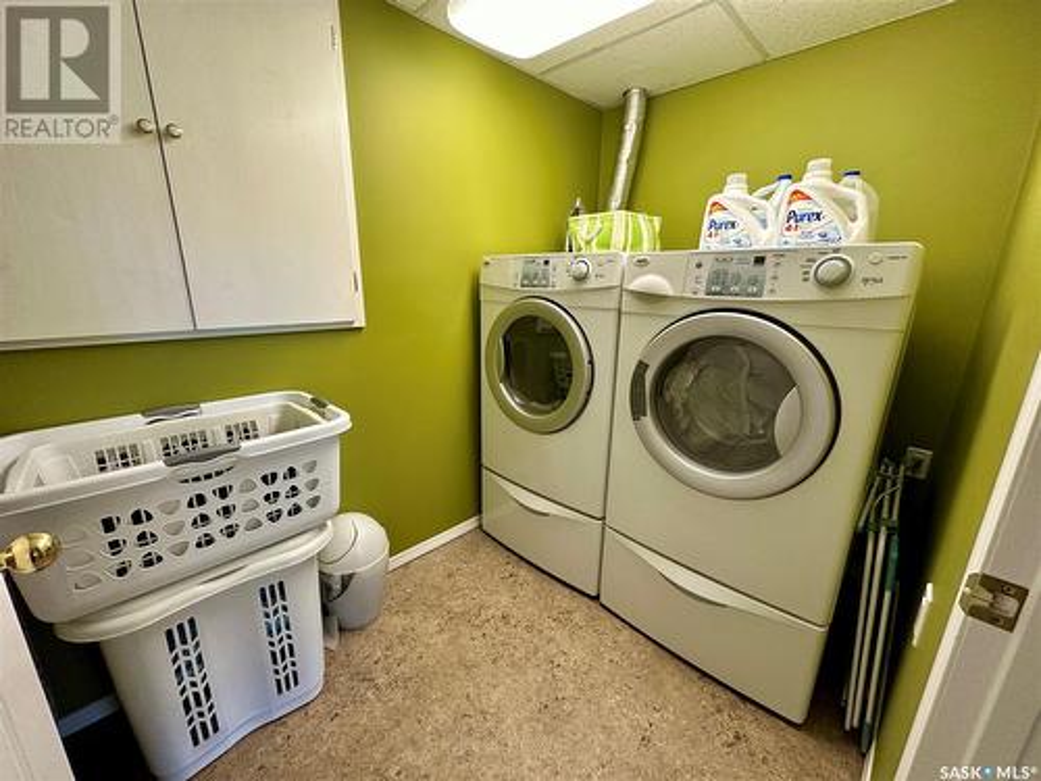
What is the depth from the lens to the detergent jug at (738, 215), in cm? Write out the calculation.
Opposite edges: (734, 172), (734, 249)
Real size parallel to the image plane ≈ 22.6 cm
Size in pixels = 249 − 172 = 77 px
Focal length ≈ 410 px
Distance = focal length × real size / size in pixels = 410 × 22.6 / 77 = 120.3 cm
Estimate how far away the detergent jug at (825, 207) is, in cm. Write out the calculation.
Opposite edges: (774, 209), (877, 209)
Real size parallel to the image plane ≈ 26.3 cm
Size in pixels = 877 − 774 = 103 px
Distance = focal length × real size / size in pixels = 410 × 26.3 / 103 = 104.7 cm
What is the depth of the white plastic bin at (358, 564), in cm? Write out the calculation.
Opposite edges: (353, 512), (353, 631)
Real size parallel to the image plane ≈ 38.7 cm
Size in pixels = 631 − 512 = 119 px
Distance = focal length × real size / size in pixels = 410 × 38.7 / 119 = 133.3 cm
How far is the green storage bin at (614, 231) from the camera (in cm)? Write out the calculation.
Opposite edges: (566, 231), (661, 231)
Real size parallel to the image plane ≈ 35.9 cm
Size in pixels = 661 − 566 = 95 px
Distance = focal length × real size / size in pixels = 410 × 35.9 / 95 = 154.9 cm
